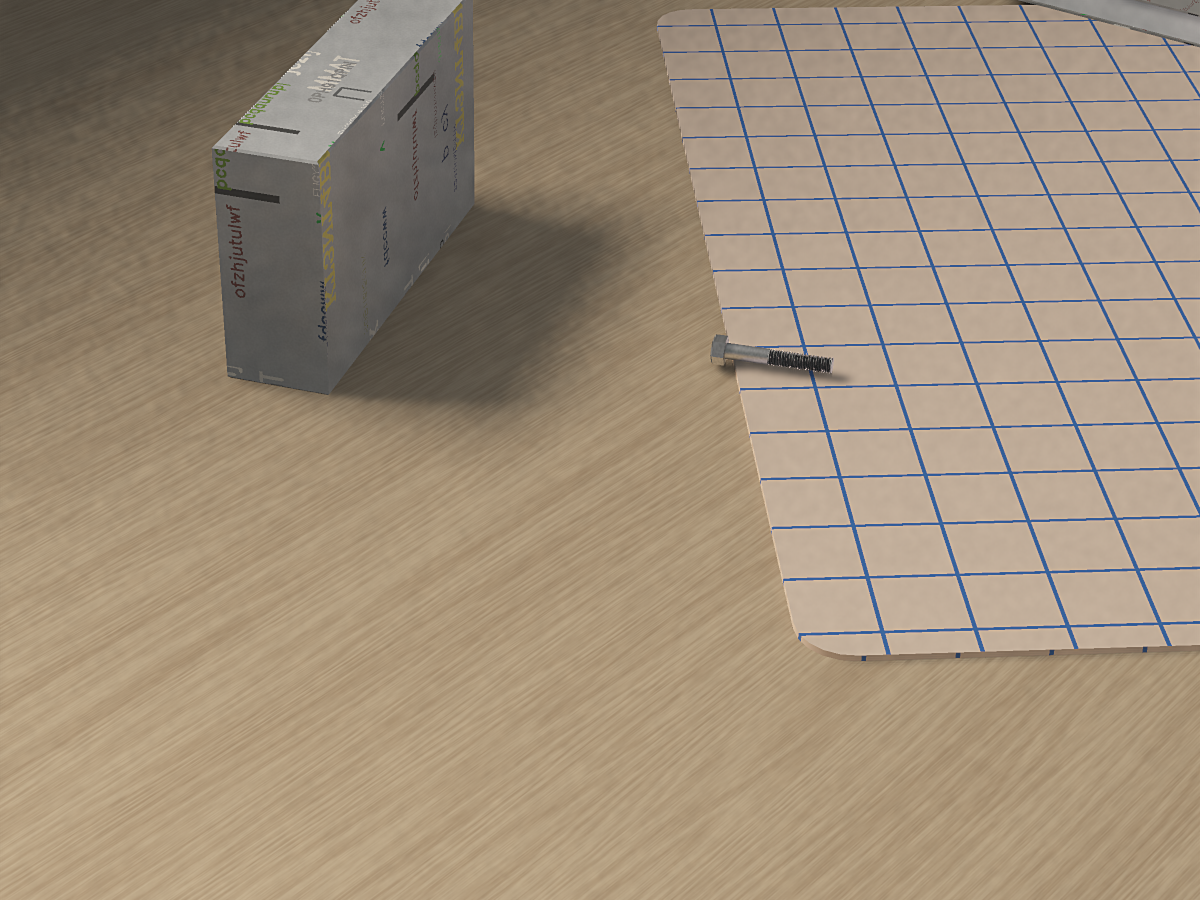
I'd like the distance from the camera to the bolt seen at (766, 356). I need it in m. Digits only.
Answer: 0.927
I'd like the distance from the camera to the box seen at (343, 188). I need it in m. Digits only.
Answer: 0.893
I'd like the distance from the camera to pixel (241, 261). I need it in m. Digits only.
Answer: 0.896
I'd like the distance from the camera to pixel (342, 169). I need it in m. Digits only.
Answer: 0.889
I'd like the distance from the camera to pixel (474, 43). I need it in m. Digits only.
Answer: 1.173
